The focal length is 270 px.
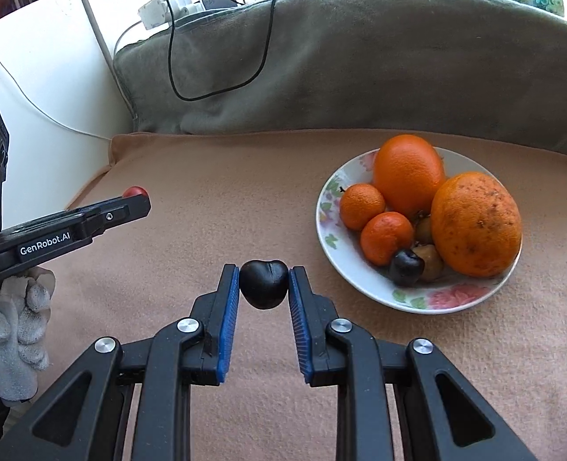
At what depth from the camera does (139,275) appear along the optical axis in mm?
251

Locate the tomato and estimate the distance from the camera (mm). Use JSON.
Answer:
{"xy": [135, 191], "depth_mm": 199}

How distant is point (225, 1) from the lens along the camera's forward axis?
298 millimetres

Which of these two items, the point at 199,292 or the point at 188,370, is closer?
the point at 188,370

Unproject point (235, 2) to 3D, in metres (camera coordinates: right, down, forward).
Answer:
(-0.065, -0.337, 0.297)

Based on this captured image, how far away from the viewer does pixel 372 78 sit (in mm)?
254

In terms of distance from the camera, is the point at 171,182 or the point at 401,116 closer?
the point at 401,116

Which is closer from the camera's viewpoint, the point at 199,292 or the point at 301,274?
the point at 301,274

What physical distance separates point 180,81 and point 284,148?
19.5 centimetres

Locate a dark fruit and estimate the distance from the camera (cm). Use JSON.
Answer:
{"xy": [405, 266], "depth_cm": 16.4}

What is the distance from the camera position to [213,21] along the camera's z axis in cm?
25.8

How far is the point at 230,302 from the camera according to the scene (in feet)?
0.313

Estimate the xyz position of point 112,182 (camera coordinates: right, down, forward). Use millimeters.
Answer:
(-298, -78, 404)

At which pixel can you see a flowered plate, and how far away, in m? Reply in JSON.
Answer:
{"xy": [427, 301], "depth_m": 0.153}

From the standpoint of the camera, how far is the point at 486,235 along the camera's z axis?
12.9 cm

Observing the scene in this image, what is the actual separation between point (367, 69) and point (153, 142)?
0.384 metres

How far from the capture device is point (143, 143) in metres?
0.440

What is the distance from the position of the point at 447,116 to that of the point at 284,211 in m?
0.226

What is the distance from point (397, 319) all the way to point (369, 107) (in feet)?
0.771

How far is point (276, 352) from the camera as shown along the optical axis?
0.576 feet
